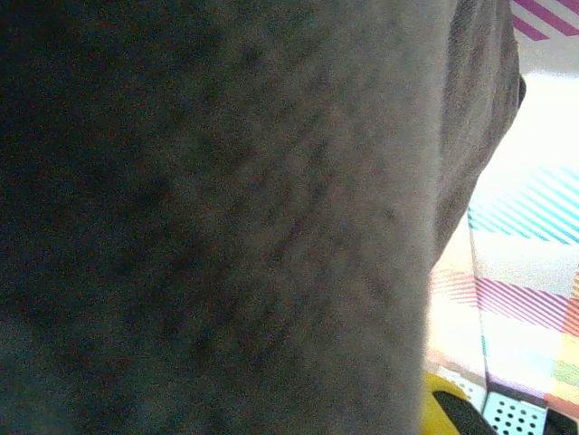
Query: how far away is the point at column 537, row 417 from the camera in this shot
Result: I'd say 576 mm.
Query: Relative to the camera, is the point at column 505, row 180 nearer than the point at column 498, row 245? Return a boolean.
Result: true
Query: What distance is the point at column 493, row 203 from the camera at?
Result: Around 279 mm.
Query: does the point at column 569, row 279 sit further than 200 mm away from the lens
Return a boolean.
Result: true
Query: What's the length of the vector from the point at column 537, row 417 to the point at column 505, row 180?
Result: Roughly 540 mm in a straight line.
